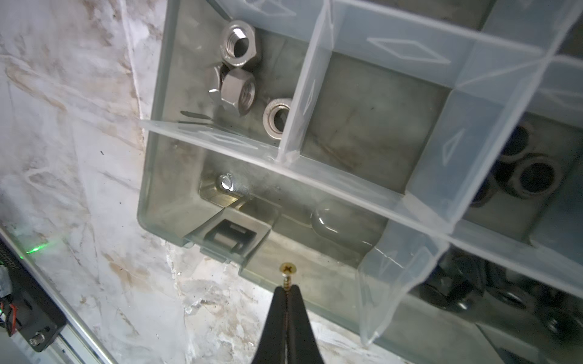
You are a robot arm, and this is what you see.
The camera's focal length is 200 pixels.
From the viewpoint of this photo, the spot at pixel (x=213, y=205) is 17 cm away.
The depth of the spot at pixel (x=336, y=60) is 13 cm.
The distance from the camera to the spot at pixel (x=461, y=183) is 8 cm.
